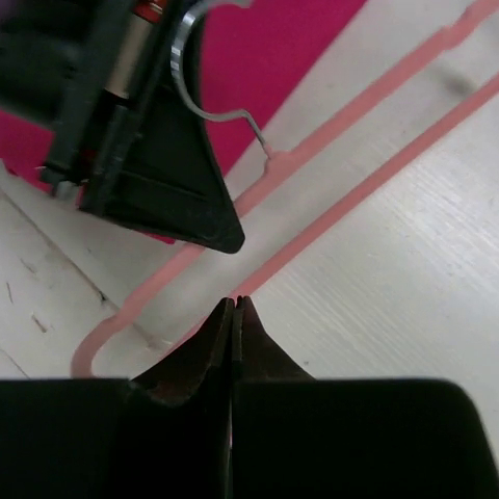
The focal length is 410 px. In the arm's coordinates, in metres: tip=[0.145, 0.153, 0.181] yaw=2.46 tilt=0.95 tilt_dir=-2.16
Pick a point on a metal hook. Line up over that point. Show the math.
Metal hook: at (192, 20)
Where the gripper would land: (274, 291)
Gap right in the image ≈ -0.015 m
Gap up in the image ≈ 0.106 m
Image right, in the arm's axes = (cos(yaw), sin(yaw)) = (cos(2.46), sin(2.46)) = (-0.777, 0.630)
Image up, in the arm's axes = (-sin(yaw), cos(yaw)) = (-0.630, -0.777)
Move = gap right · image right + gap up · image up = -0.015 · (-0.777, 0.630) + 0.106 · (-0.630, -0.777) = (-0.055, -0.092) m
New position = tip + move = (0.145, 0.153) + (-0.055, -0.092) = (0.090, 0.061) m
Distance to move = √((-0.055)² + (-0.092)²) = 0.107 m
Lined up already (within 0.02 m)? 0.107 ≥ 0.02, so no
